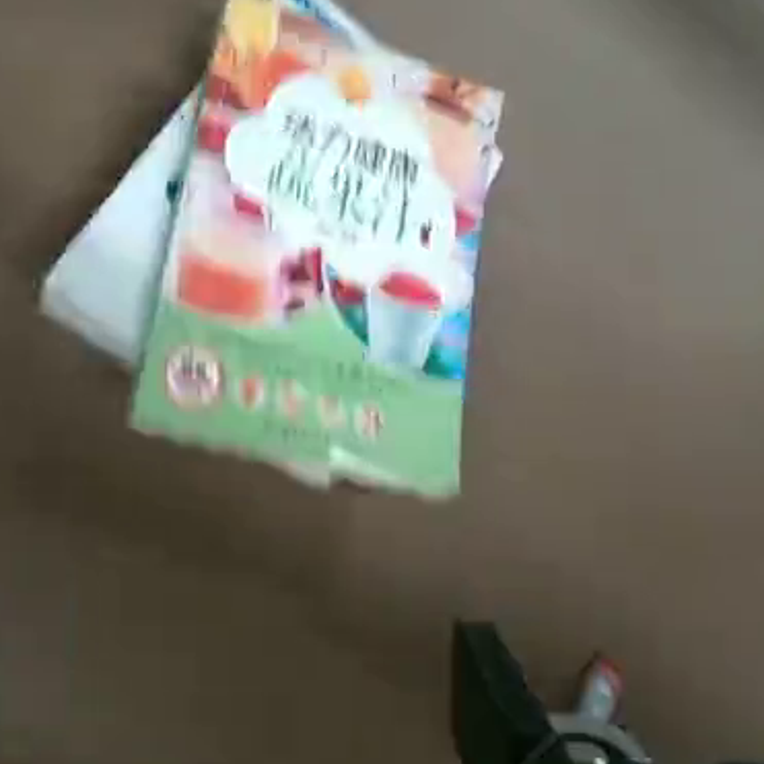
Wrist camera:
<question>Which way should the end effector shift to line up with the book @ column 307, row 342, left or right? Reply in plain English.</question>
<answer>In this image, the book @ column 307, row 342 sits on the gripper's right.</answer>
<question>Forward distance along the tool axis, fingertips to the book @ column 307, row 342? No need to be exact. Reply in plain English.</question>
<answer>Measured along the approach axis, the fingertips are short of the book @ column 307, row 342 by 27 cm.</answer>
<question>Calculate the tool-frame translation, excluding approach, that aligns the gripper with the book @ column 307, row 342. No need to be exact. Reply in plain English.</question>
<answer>To line the gripper up with the book @ column 307, row 342 in its own frame, it should move 2 cm right and 3 cm up.</answer>
